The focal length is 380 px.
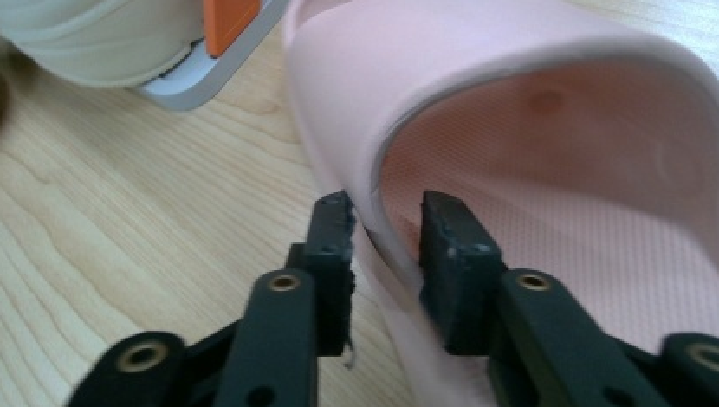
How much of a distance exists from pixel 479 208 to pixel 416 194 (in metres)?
0.024

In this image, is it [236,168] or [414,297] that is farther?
[236,168]

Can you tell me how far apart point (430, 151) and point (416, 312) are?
7.3 centimetres

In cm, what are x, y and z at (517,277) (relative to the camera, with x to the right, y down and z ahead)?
(3.0, 1.4, 7.2)

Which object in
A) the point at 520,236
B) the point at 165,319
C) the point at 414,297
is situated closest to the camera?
the point at 414,297

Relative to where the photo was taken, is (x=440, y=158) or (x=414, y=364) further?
(x=440, y=158)

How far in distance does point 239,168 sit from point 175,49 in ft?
0.241

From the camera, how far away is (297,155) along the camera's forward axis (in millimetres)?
171

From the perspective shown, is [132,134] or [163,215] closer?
[163,215]

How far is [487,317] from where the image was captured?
0.077 meters

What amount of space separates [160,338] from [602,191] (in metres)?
0.134

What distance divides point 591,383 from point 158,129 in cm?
20.9

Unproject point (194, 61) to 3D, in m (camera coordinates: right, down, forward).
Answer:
(-0.085, -0.073, 0.193)

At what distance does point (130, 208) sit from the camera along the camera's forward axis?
0.177 metres

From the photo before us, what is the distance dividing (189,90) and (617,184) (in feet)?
0.614

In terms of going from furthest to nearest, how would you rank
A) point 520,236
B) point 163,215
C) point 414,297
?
1. point 163,215
2. point 520,236
3. point 414,297

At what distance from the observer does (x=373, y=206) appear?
0.305 ft

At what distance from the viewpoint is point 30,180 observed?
0.649 ft

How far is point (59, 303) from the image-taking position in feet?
0.534

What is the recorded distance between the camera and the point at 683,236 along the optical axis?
109 millimetres

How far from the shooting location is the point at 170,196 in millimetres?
175

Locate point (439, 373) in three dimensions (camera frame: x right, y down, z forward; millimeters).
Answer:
(21, 44, 98)

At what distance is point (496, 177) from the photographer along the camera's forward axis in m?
0.145
